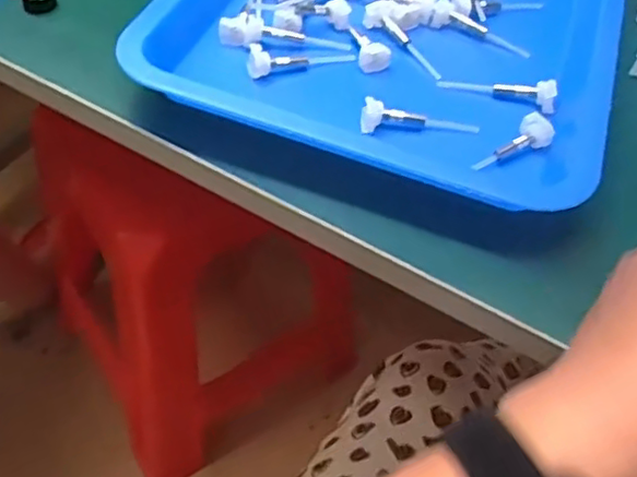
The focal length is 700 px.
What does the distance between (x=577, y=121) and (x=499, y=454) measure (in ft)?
0.75

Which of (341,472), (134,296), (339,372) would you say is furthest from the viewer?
(339,372)

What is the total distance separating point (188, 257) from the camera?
68.8 centimetres

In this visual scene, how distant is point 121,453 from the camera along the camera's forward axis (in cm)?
100.7

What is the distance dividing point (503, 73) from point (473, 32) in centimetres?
3.3

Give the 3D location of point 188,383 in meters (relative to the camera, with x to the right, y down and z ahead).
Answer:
(-0.155, 0.171, 0.839)

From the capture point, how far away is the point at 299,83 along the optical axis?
41.0cm

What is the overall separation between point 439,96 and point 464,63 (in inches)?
2.31

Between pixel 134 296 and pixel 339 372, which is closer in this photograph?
pixel 134 296

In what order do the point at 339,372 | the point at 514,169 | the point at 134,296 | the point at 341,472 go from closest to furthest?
the point at 514,169, the point at 341,472, the point at 134,296, the point at 339,372

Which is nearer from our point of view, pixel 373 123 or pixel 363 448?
pixel 373 123

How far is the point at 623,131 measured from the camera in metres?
0.43

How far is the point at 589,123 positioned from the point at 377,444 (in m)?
0.28

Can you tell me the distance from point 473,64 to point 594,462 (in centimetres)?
30.6

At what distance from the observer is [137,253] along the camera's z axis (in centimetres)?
66.9

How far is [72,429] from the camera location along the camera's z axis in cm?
100.5

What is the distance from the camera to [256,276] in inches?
39.49

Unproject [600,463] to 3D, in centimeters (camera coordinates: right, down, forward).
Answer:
(8.2, 6.5, 21.3)

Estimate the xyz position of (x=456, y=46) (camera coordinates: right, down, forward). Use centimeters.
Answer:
(9.1, -12.8, 45.6)

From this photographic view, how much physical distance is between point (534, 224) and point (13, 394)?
853 millimetres

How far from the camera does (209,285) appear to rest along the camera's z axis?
1021mm

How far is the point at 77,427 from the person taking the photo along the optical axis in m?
1.00
